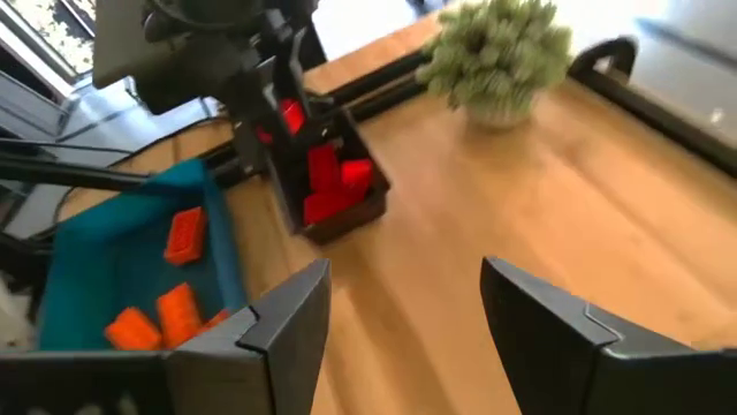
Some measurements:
Input: Is the orange-red block @ (182, 253) thinner than 1 inch across? Yes or no?
Output: no
Input: Tell me the move, in the camera's own directions (left/right, up/down, forward/back), that brings the blue tray @ (111, 274) to where the orange-red block @ (182, 253) is. Use inches. Count right and up and forward as positive.
Output: (+4.2, +1.2, -1.3)
